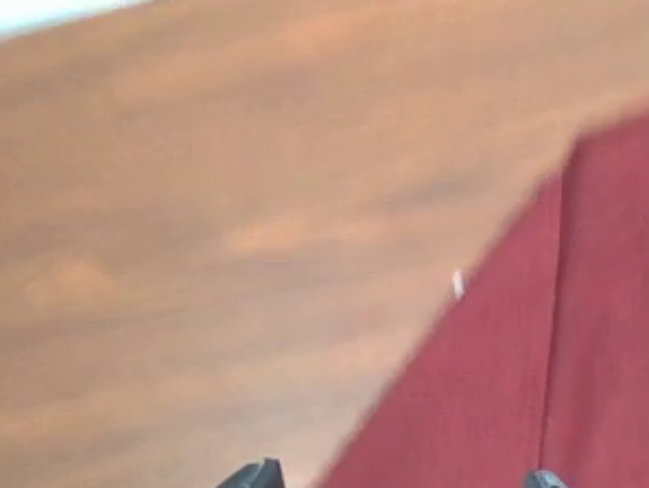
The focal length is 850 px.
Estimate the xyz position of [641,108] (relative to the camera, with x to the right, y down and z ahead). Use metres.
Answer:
(0.154, -0.066, 0.406)

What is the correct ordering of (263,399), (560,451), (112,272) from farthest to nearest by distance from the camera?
(112,272), (263,399), (560,451)

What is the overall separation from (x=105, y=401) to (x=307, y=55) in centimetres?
20.4

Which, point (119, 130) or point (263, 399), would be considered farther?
point (119, 130)

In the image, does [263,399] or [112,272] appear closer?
[263,399]

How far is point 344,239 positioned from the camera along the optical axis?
1.392 ft

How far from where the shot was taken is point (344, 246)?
423 mm

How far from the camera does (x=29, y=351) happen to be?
17.66 inches

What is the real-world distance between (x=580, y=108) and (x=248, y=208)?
173 millimetres

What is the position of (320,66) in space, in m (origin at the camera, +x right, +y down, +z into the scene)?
(-0.001, -0.091, 0.461)

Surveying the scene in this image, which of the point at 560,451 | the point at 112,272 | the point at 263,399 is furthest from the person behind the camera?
the point at 112,272

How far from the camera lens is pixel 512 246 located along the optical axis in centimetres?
40.0

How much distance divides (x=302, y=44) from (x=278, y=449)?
212 mm

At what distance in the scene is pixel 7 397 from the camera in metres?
0.443

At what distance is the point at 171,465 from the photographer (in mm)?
408

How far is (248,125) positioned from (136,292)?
0.102 metres

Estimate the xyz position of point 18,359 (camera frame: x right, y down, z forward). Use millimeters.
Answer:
(-152, 59, 449)

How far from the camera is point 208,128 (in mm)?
465

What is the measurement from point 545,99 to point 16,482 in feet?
1.048

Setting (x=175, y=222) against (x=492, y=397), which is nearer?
(x=492, y=397)

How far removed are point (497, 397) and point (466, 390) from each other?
0.014 meters

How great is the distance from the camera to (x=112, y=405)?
42.7 centimetres

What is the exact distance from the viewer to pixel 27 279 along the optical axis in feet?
1.520
